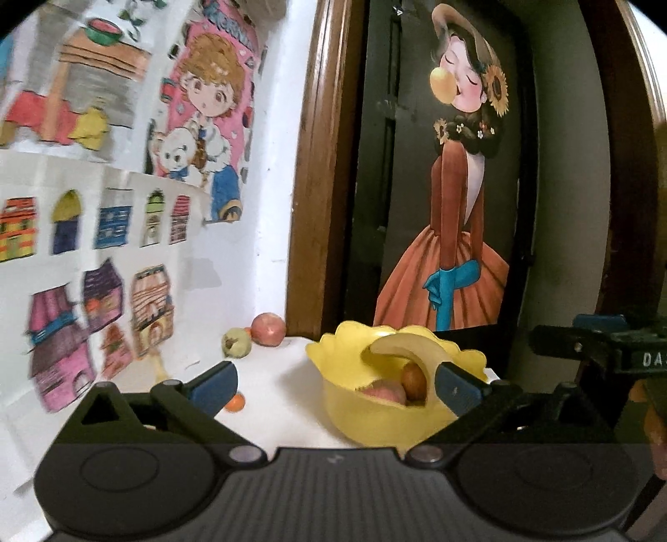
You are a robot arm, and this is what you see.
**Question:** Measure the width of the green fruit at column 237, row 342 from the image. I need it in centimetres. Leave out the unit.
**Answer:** 5.3

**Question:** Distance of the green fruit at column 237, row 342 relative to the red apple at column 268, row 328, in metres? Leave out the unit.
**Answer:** 0.075

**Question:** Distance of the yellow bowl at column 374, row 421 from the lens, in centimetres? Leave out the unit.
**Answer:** 27.9

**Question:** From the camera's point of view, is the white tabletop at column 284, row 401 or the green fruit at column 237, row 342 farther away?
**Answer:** green fruit

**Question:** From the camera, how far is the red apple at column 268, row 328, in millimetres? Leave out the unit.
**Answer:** 558

